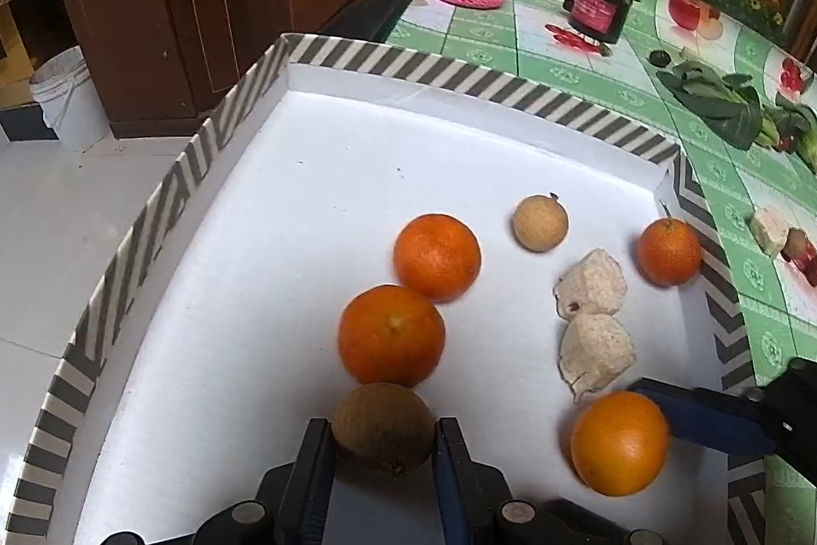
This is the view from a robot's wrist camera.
Which horizontal direction in the image must a gripper holding the brown kiwi go to deliver it to the orange at (618,443), left or right? right
Hit the orange at (618,443) from its right side, as seen in the image: would it move toward the picture's middle? yes
Suppose the tan round fruit at (539,221) is centered in the frame; which way should the camera turn to center the brown kiwi instead, left or right? left
Subtracting the camera distance of the dark jar from that of the tan round fruit at (539,221), is the result positive or negative? negative
Where should a robot be, left or right of the dark jar, to push it away from the side edge of the picture it's nearest? right
Nudging the dark jar so it sits nearer the image's vertical centre line means moving it which way, left or right? left
